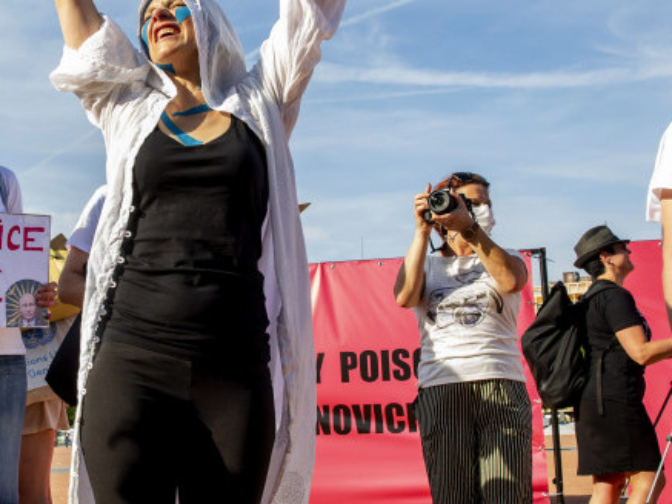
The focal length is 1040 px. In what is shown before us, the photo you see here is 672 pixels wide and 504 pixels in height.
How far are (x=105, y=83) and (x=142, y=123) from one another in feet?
0.60

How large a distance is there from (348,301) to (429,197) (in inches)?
262

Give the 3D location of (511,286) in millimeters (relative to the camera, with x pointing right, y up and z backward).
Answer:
(728, -142, -4551)

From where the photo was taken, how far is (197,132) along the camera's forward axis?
2.69 m

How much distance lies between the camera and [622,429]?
6.28 meters

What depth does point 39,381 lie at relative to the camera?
5.02 metres

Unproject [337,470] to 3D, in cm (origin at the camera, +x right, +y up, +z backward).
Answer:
(0, -223, -1082)

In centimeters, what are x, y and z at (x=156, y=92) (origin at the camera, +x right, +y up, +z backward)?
(-50, 44, -283)

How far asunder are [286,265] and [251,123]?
1.27ft

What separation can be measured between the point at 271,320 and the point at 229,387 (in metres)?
0.28

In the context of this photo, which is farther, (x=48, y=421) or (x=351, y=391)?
(x=351, y=391)

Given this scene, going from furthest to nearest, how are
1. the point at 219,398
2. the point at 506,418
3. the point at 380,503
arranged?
1. the point at 380,503
2. the point at 506,418
3. the point at 219,398

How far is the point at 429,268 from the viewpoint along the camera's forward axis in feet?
15.9

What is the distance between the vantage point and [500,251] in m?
4.59

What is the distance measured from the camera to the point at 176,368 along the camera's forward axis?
241cm

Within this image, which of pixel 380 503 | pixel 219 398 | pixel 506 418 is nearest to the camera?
pixel 219 398

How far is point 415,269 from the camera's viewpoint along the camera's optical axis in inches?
185

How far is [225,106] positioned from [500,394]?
2.18m

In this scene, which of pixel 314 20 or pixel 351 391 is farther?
pixel 351 391

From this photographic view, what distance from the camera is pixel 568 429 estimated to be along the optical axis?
41.3 m

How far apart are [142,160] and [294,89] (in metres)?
0.51

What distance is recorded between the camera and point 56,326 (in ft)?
17.9

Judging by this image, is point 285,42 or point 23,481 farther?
point 23,481
